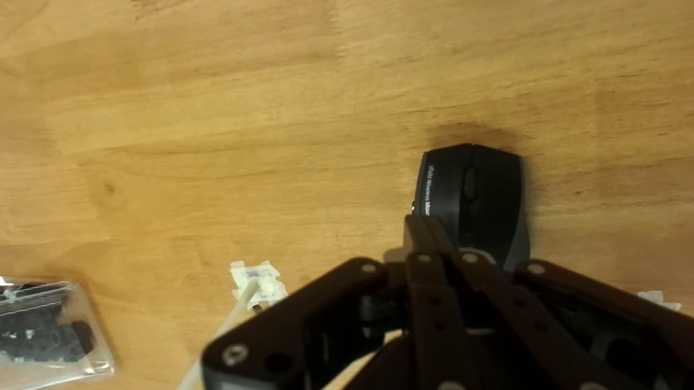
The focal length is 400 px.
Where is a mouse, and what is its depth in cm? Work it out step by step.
Position in the image: (491, 184)
Edge pixels: (415, 192), (527, 214)
Apparent span = sqrt((527 - 415)^2 + (214 - 192)^2) = 114 px
Actual span ≈ 6.6 cm
Distance from the camera = focal length * actual span / apparent span = 400 * 6.6 / 114 = 23.2 cm
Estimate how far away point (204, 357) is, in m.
0.084
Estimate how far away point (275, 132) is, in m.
0.267
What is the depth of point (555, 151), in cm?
22.4
